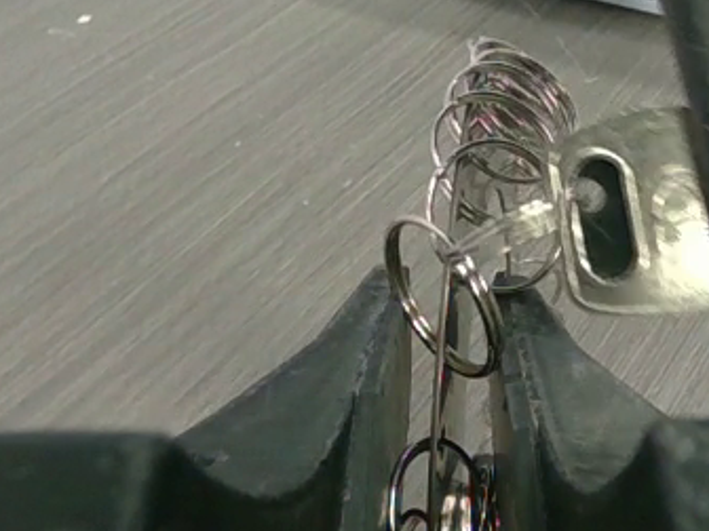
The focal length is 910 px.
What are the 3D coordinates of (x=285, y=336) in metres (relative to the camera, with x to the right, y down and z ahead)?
(-0.025, 0.027, 0.362)

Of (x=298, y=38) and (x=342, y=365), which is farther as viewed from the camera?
(x=298, y=38)

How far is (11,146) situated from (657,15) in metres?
0.348

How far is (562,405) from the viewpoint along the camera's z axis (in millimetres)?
88

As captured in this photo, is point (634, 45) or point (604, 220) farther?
point (634, 45)

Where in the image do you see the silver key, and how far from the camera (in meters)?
[634,237], 0.104 meters

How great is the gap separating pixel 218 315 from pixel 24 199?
0.124 m

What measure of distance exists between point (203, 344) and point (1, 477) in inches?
13.02

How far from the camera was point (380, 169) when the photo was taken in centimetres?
42.5

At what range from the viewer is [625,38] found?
1.573 feet

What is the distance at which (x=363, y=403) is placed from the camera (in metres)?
0.091

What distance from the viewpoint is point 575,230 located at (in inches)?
4.18

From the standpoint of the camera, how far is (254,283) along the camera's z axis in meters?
0.382

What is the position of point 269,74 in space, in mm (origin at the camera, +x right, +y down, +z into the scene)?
(-44, -102, 485)

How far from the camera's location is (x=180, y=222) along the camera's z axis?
0.412 metres

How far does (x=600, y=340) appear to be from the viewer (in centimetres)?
34.5

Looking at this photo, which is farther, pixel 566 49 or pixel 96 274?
pixel 566 49

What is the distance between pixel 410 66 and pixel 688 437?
1.510 feet
